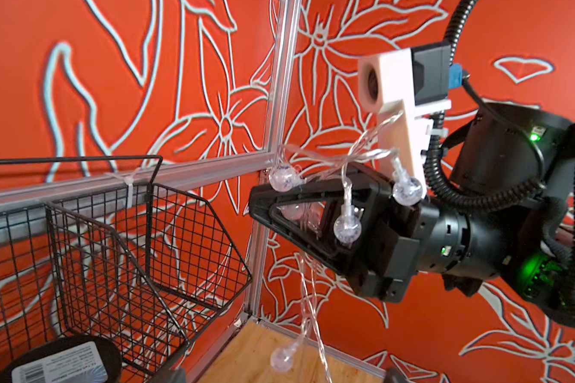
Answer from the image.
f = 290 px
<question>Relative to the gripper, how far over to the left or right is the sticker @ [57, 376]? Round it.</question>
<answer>The arm's lateral step to align the jaws with the sticker @ [57, 376] is 7 in left.</answer>
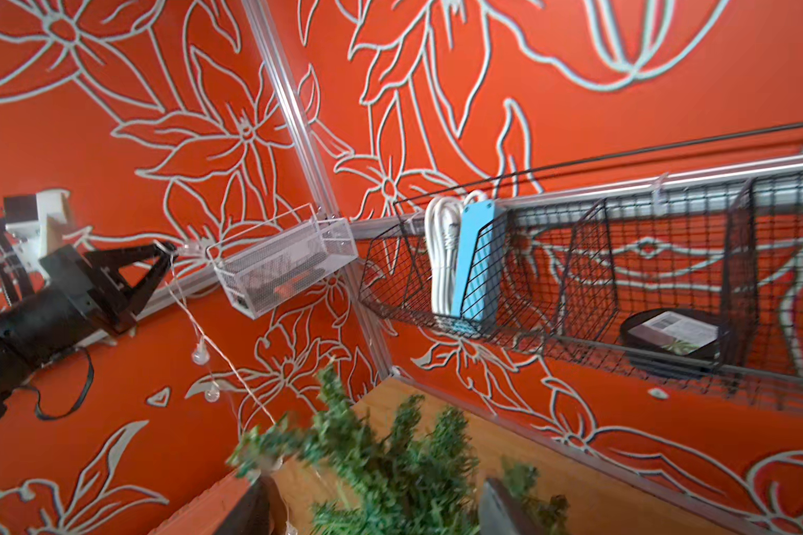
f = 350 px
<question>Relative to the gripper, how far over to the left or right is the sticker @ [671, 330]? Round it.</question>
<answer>The arm's lateral step to align the jaws with the sticker @ [671, 330] is 11 in right.</answer>
